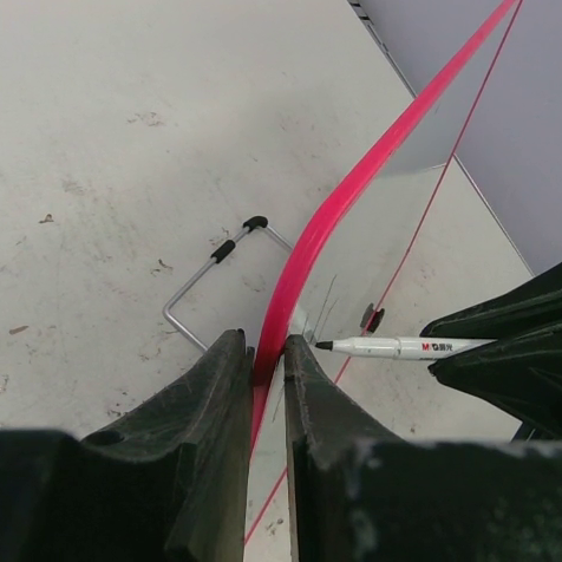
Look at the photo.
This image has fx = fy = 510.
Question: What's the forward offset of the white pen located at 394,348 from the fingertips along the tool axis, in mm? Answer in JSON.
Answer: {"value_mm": 36}

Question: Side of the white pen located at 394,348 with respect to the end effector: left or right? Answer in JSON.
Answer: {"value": "right"}

